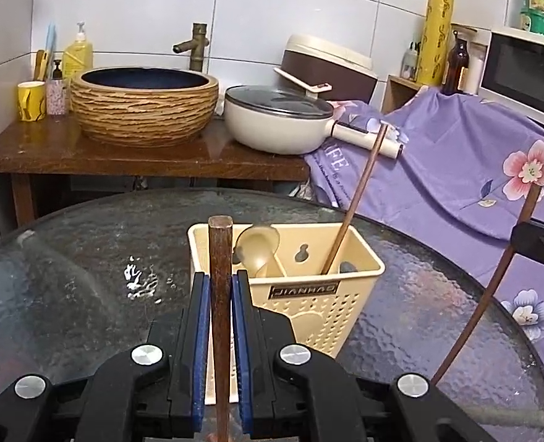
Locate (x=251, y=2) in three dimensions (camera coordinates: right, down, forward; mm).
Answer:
(-48, -696, 1074)

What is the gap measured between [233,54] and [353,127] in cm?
51.0

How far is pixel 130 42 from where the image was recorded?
102.7 centimetres

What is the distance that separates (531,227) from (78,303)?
0.432 metres

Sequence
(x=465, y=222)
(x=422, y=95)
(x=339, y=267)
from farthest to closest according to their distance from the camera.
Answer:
(x=422, y=95), (x=465, y=222), (x=339, y=267)

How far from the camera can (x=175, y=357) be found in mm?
82

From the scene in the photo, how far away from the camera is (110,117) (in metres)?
0.748

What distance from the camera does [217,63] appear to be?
1.149 m

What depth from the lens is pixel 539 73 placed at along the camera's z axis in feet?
2.640

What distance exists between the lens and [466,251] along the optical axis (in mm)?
791

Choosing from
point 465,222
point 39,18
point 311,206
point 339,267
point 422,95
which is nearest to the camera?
point 339,267

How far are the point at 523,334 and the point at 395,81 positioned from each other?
109.8 centimetres

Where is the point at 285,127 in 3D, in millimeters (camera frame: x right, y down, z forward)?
(34, -211, 845)

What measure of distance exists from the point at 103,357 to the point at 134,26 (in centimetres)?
102.8

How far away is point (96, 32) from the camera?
97.5 cm

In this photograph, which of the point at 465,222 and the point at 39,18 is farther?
the point at 39,18

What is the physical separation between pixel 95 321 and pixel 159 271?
120mm

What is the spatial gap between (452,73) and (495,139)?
30.2cm

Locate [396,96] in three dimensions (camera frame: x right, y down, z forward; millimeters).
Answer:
(485, -458, 1339)

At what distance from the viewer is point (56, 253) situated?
454 mm

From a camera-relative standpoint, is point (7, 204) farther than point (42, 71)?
No

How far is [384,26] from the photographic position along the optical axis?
1.239m

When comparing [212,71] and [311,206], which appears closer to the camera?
[311,206]
